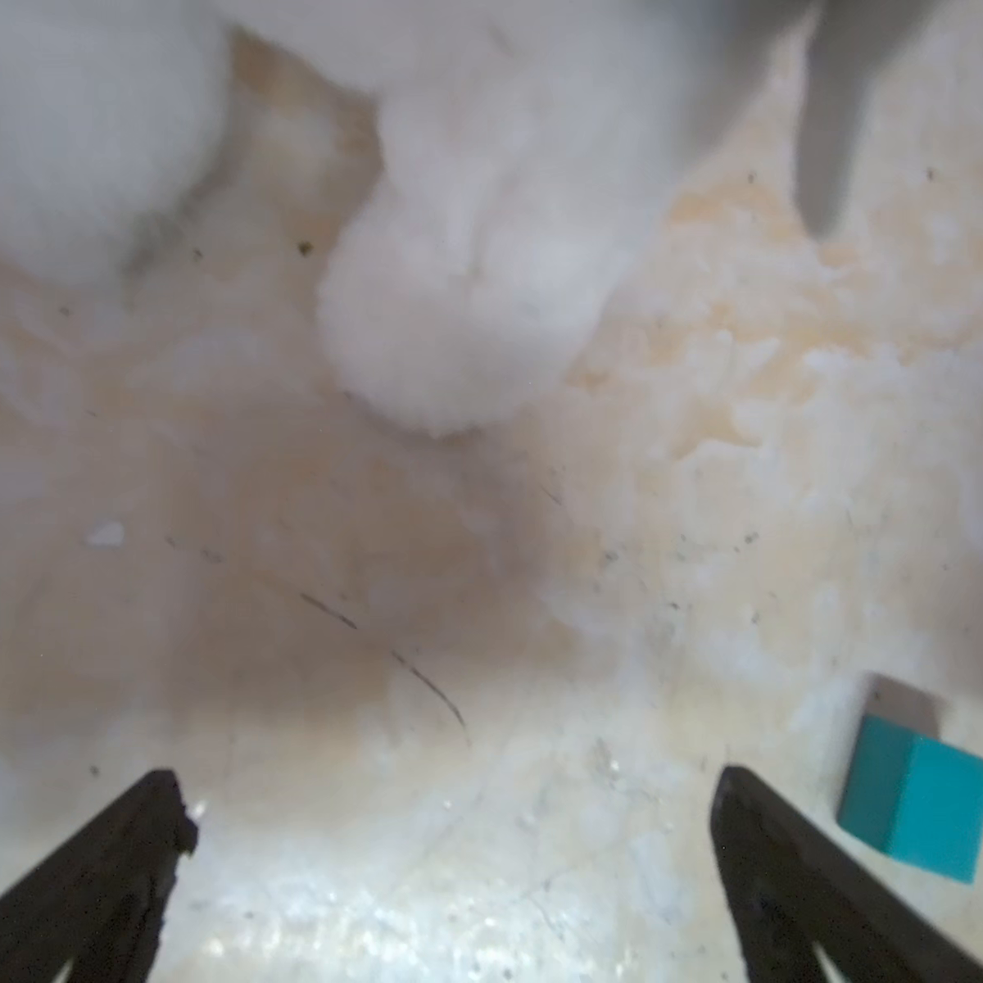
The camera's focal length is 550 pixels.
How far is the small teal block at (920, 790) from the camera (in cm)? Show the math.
Physical span ≈ 2.9 cm
Edges: (897, 858), (938, 742)
Apparent span = √((938 − 897)² + (858 − 742)²) = 123 px
Depth = focal length × physical span / apparent span = 550 × 2.9 / 123 = 13.0 cm
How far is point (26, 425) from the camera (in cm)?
11.1
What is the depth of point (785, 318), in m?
0.15
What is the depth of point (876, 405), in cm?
15.7
